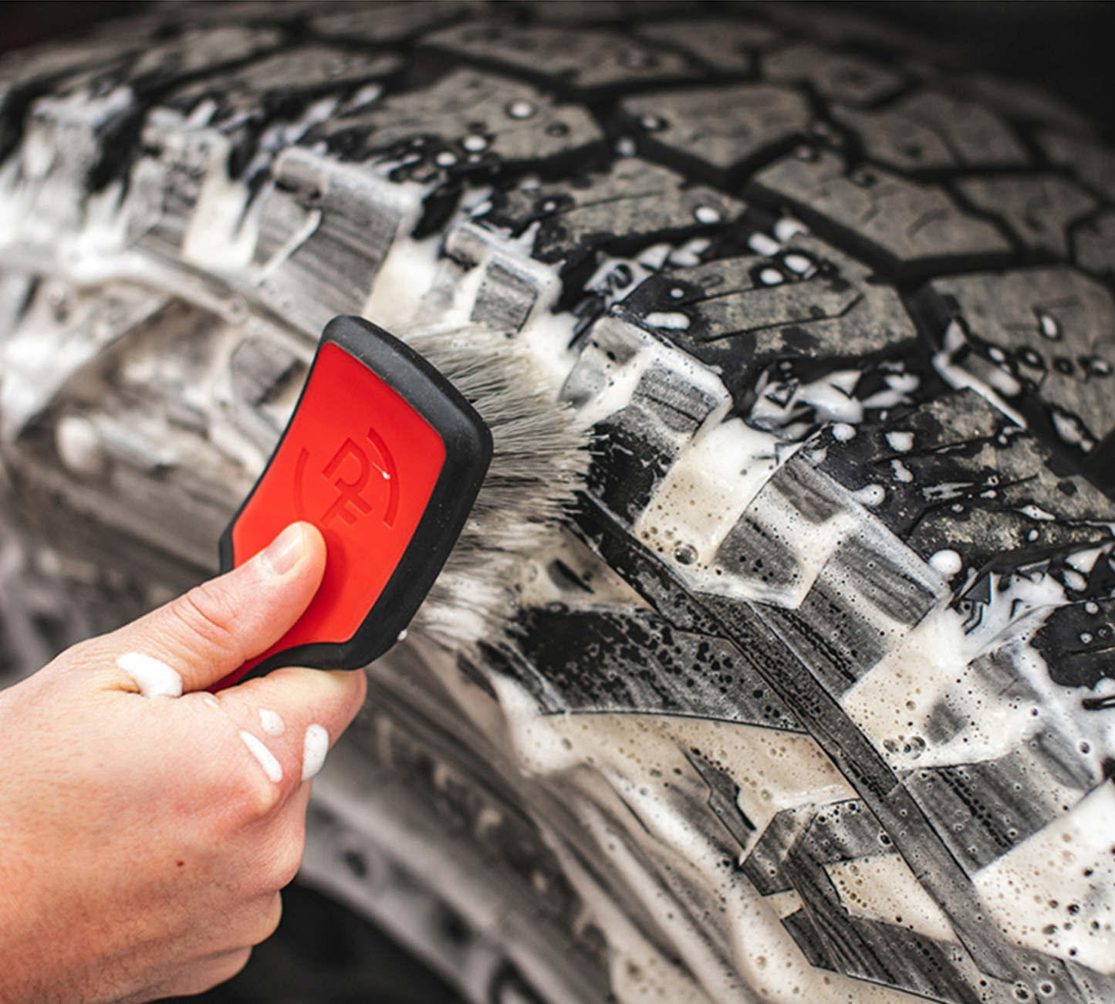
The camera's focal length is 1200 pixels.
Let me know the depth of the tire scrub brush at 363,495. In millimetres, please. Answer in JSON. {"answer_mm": 306}
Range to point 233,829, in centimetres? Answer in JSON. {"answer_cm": 29}
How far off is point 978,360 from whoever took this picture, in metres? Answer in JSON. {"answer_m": 0.34}
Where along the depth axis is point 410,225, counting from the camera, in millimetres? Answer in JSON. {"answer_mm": 340}
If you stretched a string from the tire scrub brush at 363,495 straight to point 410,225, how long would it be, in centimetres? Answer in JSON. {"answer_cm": 8}
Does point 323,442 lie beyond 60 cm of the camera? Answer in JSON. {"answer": false}
